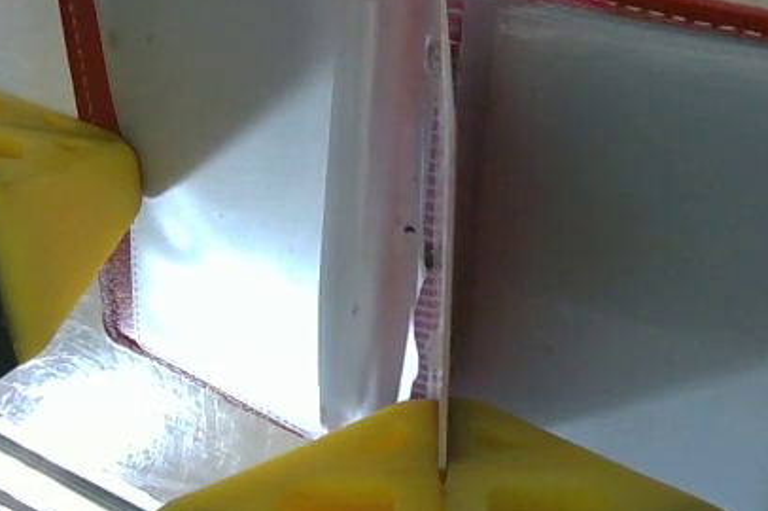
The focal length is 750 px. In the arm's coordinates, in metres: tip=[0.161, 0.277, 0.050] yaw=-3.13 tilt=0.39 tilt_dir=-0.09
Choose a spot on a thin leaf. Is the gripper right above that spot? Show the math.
Thin leaf: pixel (441, 156)
Spot straight below the gripper: (520, 302)
Error right in the picture ≈ -0.013 m
Error up in the picture ≈ 0.025 m
Picture right, in the arm's axes = (cos(yaw), sin(yaw)) = (cos(-3.13), sin(-3.13)) = (-1.000, -0.012)
Picture up, in the arm's axes = (-sin(yaw), cos(yaw)) = (0.012, -1.000)
Move = error right * picture right + error up * picture up = -0.013 * (-1.000, -0.012) + 0.025 * (0.012, -1.000) = (0.013, -0.025) m
New position = tip + move = (0.161, 0.277) + (0.013, -0.025) = (0.174, 0.252) m
Length of the move = sqrt(0.013^2 + (-0.025)^2) = 0.028 m
Lined up (within 0.02 m)? 0.028 >= 0.02, so no
